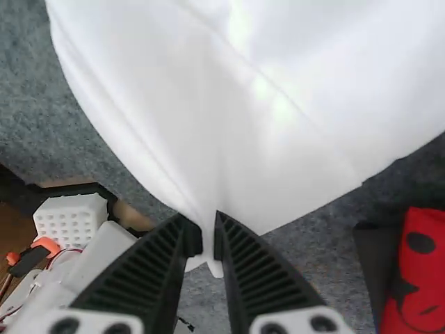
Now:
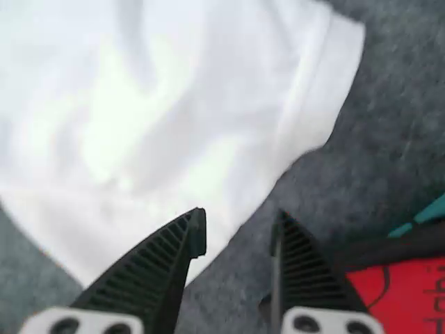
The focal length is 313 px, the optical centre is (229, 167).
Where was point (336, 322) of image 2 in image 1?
on the gripper
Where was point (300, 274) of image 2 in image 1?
on the gripper
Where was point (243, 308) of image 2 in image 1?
[313, 233]
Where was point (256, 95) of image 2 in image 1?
out of view
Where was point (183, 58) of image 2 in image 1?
out of view
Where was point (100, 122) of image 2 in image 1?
out of view
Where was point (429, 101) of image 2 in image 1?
out of view
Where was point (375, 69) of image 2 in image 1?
out of view
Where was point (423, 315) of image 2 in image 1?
out of view
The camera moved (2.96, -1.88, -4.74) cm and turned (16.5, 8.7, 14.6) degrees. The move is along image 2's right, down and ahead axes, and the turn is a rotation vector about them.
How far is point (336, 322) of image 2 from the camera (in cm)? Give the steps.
Same point in image 1: it moves with the camera, so can't triangulate
Depth ≈ 7.2 cm
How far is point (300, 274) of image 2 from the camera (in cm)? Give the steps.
Same point in image 1: it moves with the camera, so can't triangulate
Depth ≈ 9.2 cm
